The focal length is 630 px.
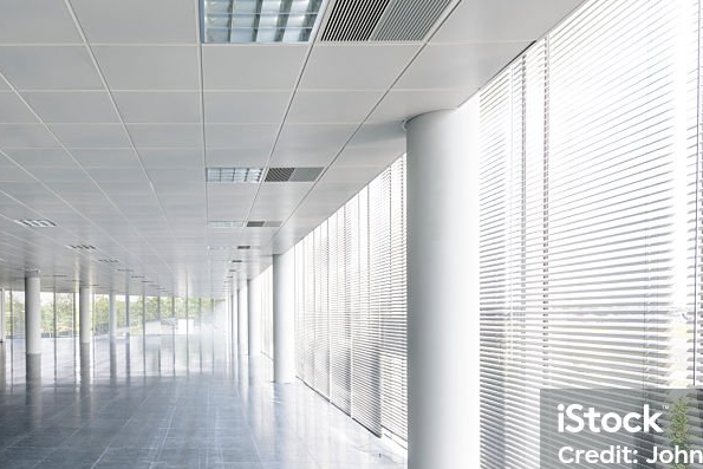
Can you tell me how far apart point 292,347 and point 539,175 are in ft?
42.5

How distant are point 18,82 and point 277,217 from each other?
22.1 feet

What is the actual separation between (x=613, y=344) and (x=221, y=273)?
21662 millimetres

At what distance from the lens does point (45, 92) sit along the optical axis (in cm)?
518

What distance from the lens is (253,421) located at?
424 inches

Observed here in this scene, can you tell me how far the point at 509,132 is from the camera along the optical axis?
5.38m

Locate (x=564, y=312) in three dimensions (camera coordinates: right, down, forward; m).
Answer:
(1.48, 0.54, 4.25)

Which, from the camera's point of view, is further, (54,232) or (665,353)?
(54,232)

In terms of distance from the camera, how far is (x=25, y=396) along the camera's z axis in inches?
564

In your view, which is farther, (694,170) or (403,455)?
(403,455)

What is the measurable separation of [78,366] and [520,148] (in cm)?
2019

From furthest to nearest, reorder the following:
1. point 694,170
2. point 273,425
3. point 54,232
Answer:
point 54,232, point 273,425, point 694,170

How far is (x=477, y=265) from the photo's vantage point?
205 inches

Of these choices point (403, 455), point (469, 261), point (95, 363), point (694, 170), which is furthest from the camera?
point (95, 363)

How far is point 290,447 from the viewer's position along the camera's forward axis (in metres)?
8.68

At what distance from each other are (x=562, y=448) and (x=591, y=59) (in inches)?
104

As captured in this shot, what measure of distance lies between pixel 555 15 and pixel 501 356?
9.05 feet

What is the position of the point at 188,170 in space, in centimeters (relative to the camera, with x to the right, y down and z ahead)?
(-189, -72, 788)

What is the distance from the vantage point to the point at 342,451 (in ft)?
27.3

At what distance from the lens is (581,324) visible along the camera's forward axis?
13.2 feet

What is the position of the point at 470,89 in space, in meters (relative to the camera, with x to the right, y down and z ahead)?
(0.93, -1.10, 4.94)

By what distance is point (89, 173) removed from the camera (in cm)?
796

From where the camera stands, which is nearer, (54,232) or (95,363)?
(54,232)
